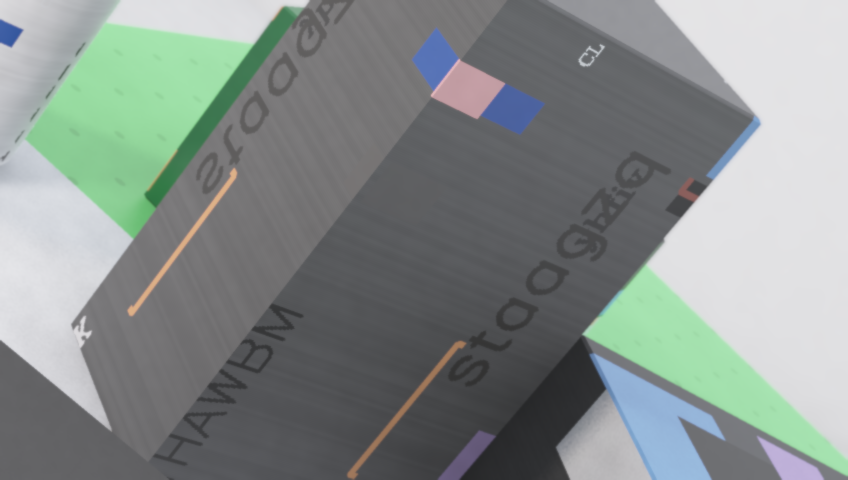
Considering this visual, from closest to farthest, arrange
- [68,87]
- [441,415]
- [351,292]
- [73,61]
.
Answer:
[351,292] → [441,415] → [73,61] → [68,87]

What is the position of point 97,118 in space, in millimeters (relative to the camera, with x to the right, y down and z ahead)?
(-107, -40, 645)

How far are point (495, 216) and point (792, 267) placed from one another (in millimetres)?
3445

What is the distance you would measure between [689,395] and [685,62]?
0.323ft

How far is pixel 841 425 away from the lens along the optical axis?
3932mm

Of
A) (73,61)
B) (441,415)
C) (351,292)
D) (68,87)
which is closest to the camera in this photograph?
(351,292)

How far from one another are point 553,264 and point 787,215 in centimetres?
339.0

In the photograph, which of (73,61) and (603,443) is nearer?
(603,443)

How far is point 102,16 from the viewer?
538mm

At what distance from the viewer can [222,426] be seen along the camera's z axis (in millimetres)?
478

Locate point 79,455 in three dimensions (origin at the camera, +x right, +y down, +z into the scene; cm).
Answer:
(-7.5, 4.7, 42.5)

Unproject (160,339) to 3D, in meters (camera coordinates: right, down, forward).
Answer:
(-0.065, 0.025, 0.488)

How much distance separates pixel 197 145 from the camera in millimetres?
609

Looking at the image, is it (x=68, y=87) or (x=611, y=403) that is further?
(x=68, y=87)

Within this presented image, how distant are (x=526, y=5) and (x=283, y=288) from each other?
87mm

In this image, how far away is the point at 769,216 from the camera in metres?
3.815

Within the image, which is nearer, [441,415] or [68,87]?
[441,415]

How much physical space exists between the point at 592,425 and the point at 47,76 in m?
0.178

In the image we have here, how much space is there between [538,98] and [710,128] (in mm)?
52

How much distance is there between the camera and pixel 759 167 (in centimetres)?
378.7

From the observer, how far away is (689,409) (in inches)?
20.51

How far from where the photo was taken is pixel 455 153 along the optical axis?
45.2 cm

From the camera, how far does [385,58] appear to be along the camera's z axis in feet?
1.496
